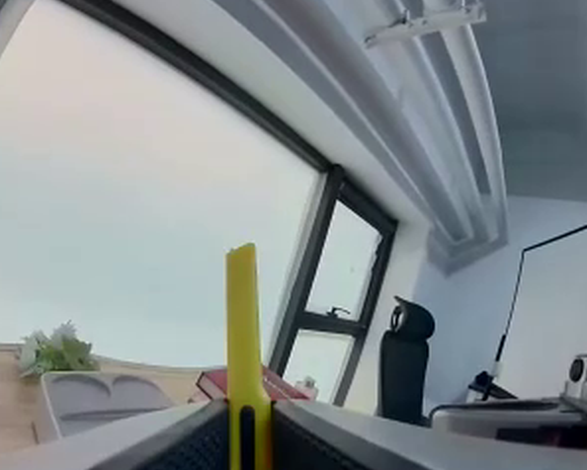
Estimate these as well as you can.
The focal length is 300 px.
[INFO] the spot at pixel (402, 332) depth from viewpoint (cm): 114.9
[INFO] the slim yellow plastic stick at (240, 352) depth from viewpoint (cm): 11.5
[INFO] the spot at pixel (208, 360) depth from viewpoint (cm): 124.1
[INFO] the spot at pixel (87, 265) depth from viewpoint (cm): 82.7
[INFO] the spot at pixel (228, 206) depth from viewpoint (cm): 123.5
